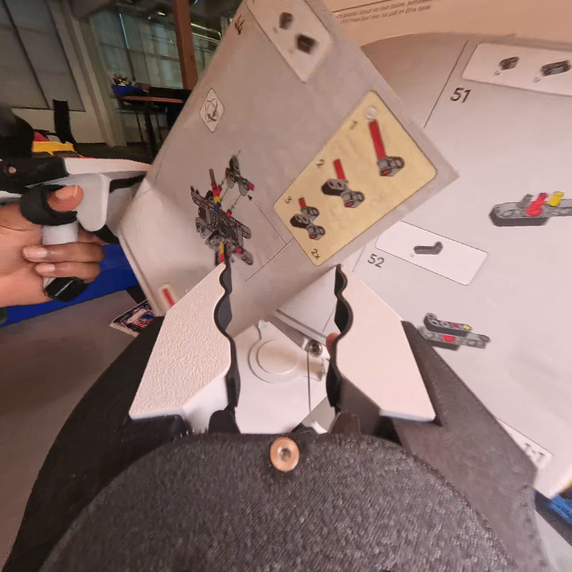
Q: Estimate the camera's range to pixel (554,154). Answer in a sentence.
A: The camera is separated from pixel (554,154) by 11.3 cm.
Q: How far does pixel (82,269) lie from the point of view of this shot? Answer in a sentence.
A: Relative to the camera, pixel (82,269) sits at a depth of 23.6 cm.
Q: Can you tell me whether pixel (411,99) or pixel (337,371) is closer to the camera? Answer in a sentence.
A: Depth-wise, of pixel (411,99) and pixel (337,371), the nearer is pixel (337,371).
